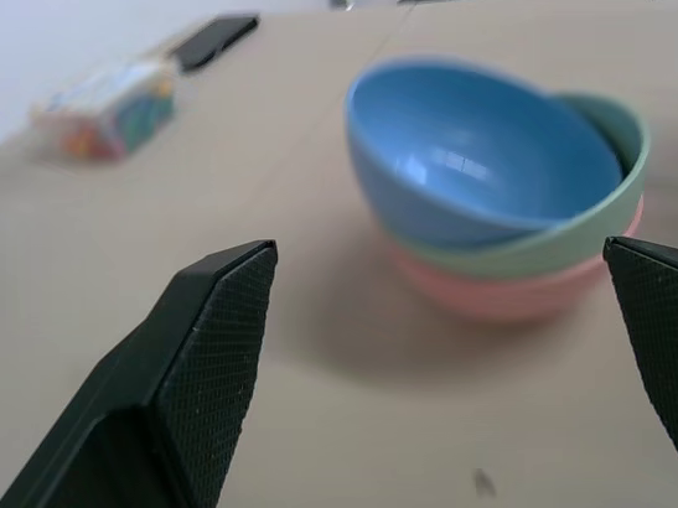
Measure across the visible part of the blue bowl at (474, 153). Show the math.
True size ≈ 13.0 cm
Opposite edges: (351, 153), (612, 153)
Size in the image = 612 − 351 = 261 px
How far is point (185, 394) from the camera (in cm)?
6.2
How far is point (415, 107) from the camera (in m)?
0.282
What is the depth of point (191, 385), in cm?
6.3
